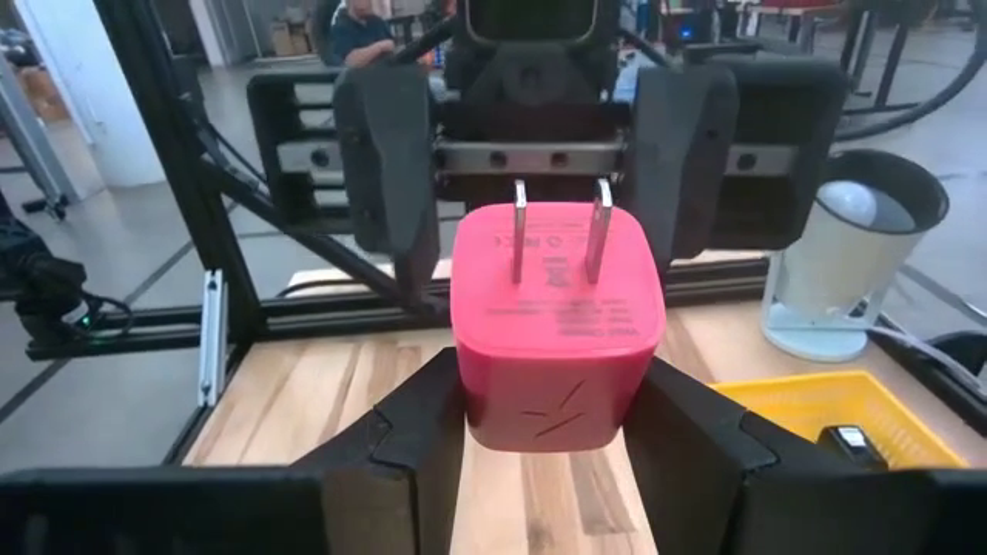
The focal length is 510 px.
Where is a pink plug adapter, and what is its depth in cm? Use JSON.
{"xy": [557, 287], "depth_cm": 8.1}
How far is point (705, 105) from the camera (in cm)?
13.7
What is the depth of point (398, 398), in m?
0.079
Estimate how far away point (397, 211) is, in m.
0.117
